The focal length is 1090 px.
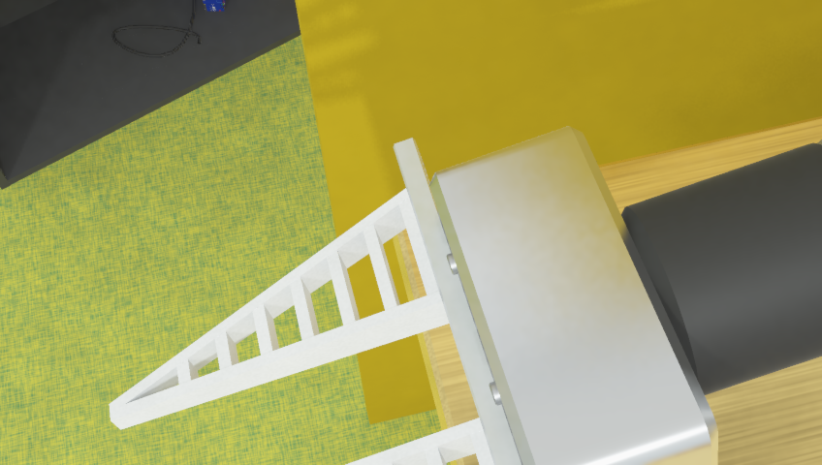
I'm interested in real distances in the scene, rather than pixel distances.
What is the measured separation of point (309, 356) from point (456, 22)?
1.281 ft

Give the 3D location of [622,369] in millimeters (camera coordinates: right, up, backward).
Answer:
(42, -27, -217)

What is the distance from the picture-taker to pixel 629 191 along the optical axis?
38.4 cm

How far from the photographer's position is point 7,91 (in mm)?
1474

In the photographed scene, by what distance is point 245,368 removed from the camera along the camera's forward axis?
25.9 centimetres

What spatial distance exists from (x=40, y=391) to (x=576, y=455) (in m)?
1.199

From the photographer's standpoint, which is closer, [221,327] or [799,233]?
[799,233]

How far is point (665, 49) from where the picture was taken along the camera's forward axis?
2.284ft

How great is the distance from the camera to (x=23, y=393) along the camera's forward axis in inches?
51.20

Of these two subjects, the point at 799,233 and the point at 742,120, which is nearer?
the point at 799,233

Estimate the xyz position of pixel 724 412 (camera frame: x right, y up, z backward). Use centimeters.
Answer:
(10.0, -5.7, -34.8)

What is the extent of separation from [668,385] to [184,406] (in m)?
0.117

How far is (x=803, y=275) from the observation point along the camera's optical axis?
0.736 ft

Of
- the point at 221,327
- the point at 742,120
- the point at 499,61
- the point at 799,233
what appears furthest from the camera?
the point at 742,120

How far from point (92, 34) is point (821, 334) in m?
1.419

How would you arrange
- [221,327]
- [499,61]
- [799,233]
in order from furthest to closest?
[499,61]
[221,327]
[799,233]

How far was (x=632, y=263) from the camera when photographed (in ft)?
0.754

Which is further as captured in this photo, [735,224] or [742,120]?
[742,120]

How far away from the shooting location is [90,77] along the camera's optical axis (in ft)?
4.865

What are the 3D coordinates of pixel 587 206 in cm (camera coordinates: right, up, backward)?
(3.9, 0.6, -24.0)

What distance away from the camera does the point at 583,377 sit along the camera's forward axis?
0.218 metres

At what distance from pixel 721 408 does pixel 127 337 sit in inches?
42.49

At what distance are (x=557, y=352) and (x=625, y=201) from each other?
6.68 inches
